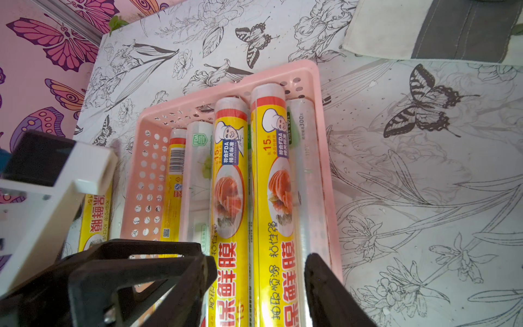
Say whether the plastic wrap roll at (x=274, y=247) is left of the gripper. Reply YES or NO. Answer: NO
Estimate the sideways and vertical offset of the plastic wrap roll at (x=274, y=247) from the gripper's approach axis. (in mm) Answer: 15 mm to the right, 45 mm down
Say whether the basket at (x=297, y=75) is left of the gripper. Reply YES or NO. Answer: NO
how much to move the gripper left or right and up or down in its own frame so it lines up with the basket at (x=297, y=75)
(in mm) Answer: 41 mm to the right, 76 mm up
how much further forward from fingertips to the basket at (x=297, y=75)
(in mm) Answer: 149 mm
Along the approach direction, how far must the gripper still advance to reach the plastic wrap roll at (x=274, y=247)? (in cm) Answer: 4.8 cm
